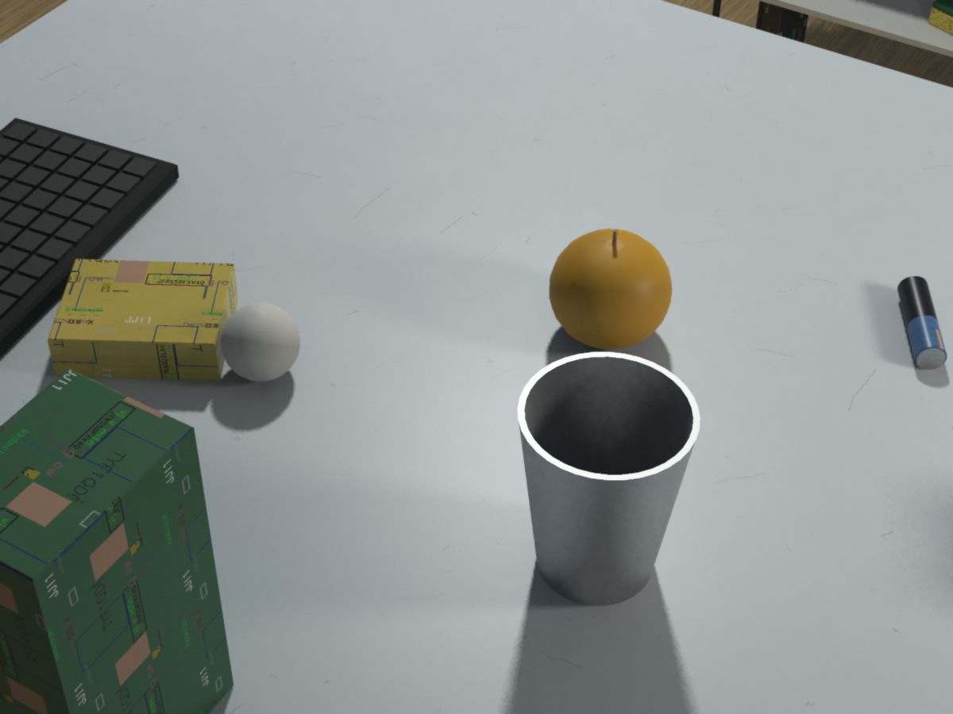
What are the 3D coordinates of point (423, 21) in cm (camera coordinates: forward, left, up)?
(121.6, 4.0, 25.6)

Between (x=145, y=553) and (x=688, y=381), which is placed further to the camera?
(x=688, y=381)

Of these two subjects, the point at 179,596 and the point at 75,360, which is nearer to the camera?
the point at 179,596

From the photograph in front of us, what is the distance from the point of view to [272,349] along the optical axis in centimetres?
89.2

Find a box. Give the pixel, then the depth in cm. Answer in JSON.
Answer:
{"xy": [144, 320], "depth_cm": 91.5}

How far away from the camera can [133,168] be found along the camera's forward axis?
1.04 m

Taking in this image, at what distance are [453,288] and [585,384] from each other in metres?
0.21

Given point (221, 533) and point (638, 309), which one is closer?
point (221, 533)

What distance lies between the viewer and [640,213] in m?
1.04

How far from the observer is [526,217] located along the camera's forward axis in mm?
1038

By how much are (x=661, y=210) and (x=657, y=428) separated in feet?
0.94

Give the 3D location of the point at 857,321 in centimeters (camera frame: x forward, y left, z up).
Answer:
(96.6, -23.1, 2.1)

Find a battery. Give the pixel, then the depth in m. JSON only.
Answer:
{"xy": [921, 323], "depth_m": 0.938}

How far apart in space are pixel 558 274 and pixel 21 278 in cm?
32.5

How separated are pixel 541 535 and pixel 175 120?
482 millimetres

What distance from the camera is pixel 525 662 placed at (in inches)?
30.57

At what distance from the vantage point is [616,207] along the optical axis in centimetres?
104.7

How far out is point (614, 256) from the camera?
905mm

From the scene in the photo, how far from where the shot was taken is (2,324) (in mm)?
934
